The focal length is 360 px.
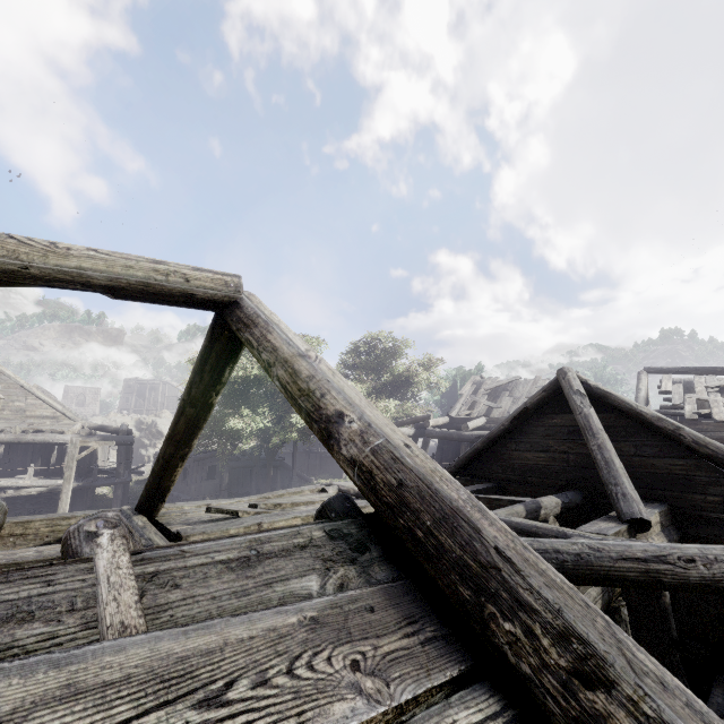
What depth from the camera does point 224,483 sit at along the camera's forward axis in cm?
2602

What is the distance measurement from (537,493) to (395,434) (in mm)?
9840

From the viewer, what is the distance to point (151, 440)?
4153 cm

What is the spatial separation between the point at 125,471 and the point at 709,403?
2978 centimetres

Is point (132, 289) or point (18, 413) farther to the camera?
point (18, 413)

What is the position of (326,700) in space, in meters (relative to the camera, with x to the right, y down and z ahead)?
(-0.10, 0.96, 1.03)

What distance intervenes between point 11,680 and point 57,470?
3638cm

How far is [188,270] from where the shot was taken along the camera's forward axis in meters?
3.67

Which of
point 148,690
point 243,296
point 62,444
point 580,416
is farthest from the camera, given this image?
point 62,444

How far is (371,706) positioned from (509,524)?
6045 mm

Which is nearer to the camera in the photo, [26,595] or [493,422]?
[26,595]

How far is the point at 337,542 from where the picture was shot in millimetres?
1798

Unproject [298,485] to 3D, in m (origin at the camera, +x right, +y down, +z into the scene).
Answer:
(-5.25, 10.18, 29.75)

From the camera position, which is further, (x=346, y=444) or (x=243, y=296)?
(x=243, y=296)

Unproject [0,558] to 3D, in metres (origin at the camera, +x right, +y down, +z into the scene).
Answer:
(-4.25, 2.31, 4.25)

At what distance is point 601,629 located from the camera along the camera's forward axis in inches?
49.4

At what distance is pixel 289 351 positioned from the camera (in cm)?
295

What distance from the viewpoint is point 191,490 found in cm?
2458

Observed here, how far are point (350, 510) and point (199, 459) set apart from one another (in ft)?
86.7

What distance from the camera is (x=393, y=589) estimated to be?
5.26 ft

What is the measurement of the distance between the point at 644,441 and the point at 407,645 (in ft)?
32.0

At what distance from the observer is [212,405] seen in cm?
492

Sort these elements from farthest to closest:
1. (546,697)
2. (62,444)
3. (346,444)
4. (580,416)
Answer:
(62,444) > (580,416) > (346,444) > (546,697)
